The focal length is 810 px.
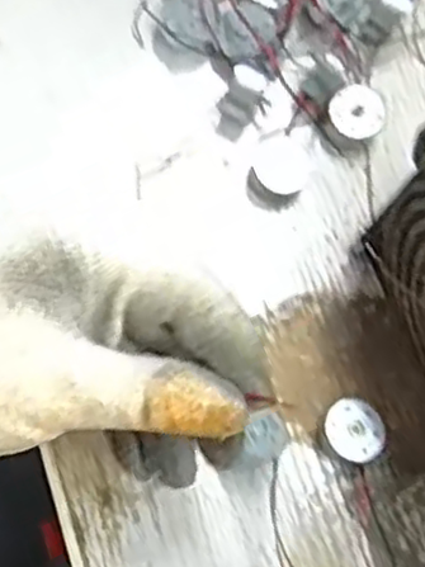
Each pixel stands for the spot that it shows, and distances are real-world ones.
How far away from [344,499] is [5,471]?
0.223 meters

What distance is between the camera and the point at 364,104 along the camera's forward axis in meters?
0.351

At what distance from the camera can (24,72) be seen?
0.360m

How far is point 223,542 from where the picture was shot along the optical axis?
0.318 metres

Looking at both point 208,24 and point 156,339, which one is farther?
point 208,24

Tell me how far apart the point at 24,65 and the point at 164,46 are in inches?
2.45

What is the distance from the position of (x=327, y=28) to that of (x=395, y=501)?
0.656 ft

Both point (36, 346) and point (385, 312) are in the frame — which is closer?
point (36, 346)

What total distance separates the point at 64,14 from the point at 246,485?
22.0 cm

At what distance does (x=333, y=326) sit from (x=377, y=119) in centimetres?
8.8

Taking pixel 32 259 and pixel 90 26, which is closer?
pixel 32 259

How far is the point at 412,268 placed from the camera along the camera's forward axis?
0.305m

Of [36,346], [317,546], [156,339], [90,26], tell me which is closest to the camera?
[36,346]

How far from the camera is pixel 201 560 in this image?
1.032ft

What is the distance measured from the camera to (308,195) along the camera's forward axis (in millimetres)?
356

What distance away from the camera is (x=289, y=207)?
0.355 meters

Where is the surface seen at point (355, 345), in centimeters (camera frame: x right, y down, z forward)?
(5.8, 2.6, 34.2)

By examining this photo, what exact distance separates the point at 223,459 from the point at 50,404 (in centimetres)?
6.2

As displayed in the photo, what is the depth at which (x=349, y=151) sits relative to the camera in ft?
1.184

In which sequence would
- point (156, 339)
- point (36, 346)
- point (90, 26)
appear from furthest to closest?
point (90, 26) → point (156, 339) → point (36, 346)

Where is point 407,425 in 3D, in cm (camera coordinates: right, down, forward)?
(7.8, 5.7, 33.3)

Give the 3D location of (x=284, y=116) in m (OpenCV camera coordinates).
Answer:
(0.030, -0.071, 0.358)

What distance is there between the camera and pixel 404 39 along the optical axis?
367mm
